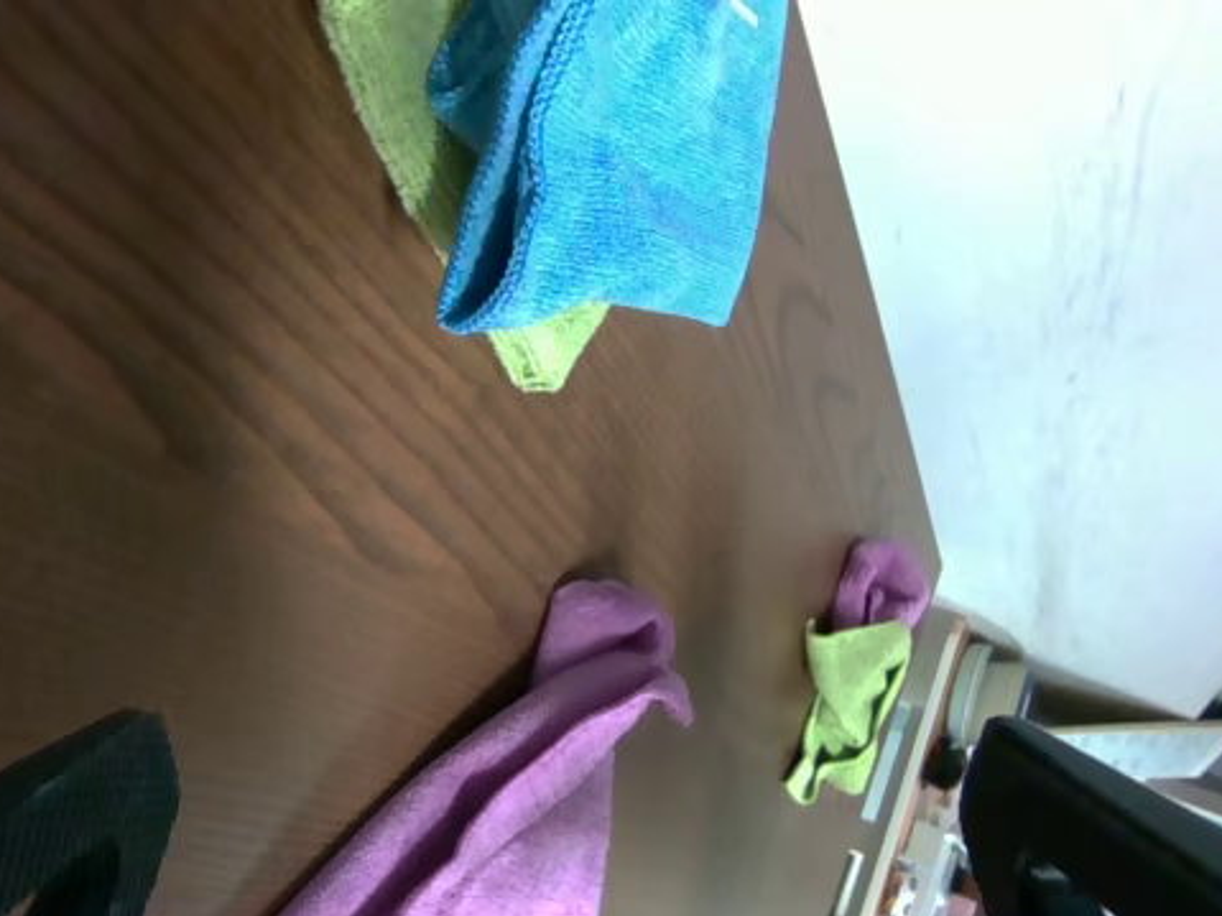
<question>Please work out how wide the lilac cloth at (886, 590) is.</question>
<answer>Around 0.071 metres.</answer>
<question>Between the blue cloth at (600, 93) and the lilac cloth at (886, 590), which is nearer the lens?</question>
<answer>The blue cloth.</answer>
